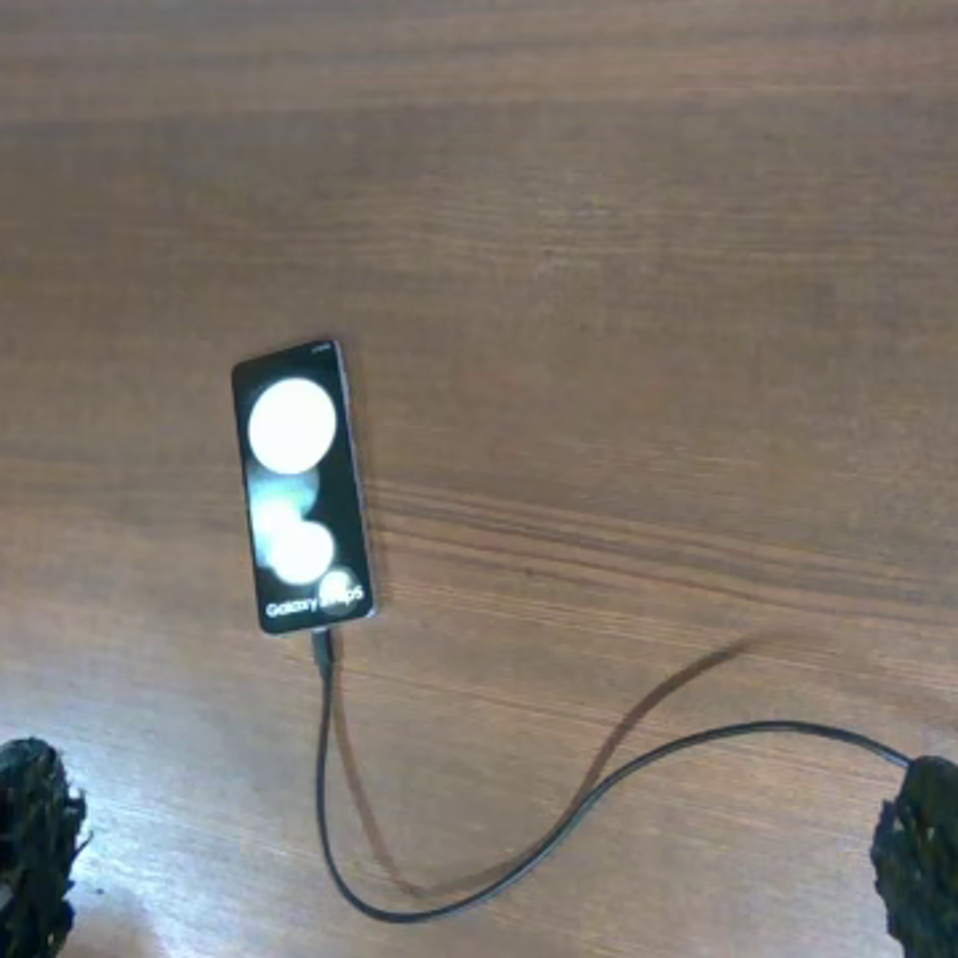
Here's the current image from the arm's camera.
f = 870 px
- What is the remaining forward travel for the fingers to reach the small black rectangular phone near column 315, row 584?
- Approx. 34.1 cm.
- Lateral offset, tool tip to the small black rectangular phone?
- Left 9.8 cm.
